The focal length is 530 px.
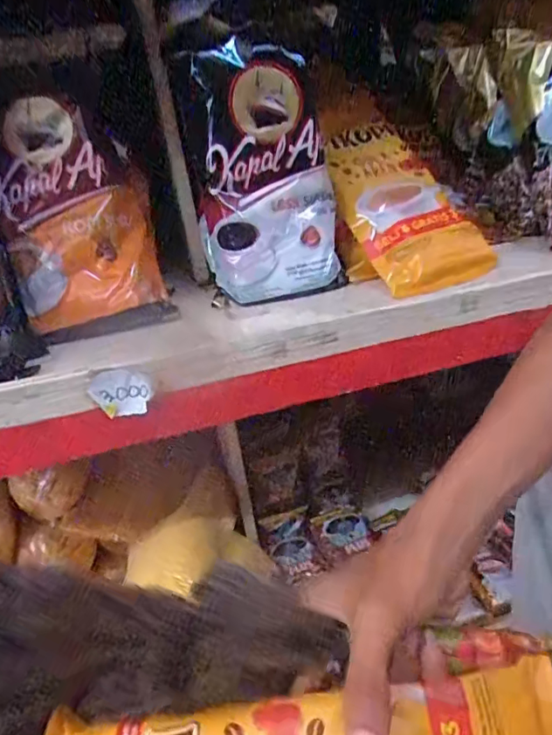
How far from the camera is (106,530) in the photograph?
27.12 inches

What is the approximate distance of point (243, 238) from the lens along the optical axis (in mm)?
435

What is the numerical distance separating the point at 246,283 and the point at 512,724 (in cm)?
33.7

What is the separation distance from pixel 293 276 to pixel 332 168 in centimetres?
11.9

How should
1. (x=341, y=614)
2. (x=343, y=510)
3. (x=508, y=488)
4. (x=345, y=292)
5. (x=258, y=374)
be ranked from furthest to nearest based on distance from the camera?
(x=343, y=510) > (x=345, y=292) > (x=258, y=374) > (x=508, y=488) > (x=341, y=614)

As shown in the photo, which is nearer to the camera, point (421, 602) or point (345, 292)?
point (421, 602)

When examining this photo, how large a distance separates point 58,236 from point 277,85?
0.20 m

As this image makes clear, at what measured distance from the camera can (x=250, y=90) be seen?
39.9 centimetres

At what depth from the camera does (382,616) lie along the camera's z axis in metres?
0.25

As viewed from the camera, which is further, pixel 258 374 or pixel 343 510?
pixel 343 510

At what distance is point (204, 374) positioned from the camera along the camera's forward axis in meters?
0.38

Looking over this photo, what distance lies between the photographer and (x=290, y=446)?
709mm

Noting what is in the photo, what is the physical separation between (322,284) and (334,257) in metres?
0.02

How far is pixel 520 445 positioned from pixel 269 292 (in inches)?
9.19

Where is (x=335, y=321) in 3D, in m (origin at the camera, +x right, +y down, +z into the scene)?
(0.044, -0.034, 0.397)

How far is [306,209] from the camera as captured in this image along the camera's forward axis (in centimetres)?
44.3

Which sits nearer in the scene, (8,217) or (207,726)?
(207,726)

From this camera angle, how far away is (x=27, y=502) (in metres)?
0.66

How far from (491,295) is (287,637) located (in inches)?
11.75

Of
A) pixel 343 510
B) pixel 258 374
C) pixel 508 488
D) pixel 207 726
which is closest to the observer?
pixel 207 726

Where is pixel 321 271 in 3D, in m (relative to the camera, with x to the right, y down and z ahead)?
(0.039, -0.082, 0.459)

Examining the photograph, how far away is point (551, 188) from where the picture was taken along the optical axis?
1.600 feet

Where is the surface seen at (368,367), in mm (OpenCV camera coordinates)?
(73, 0, 421)
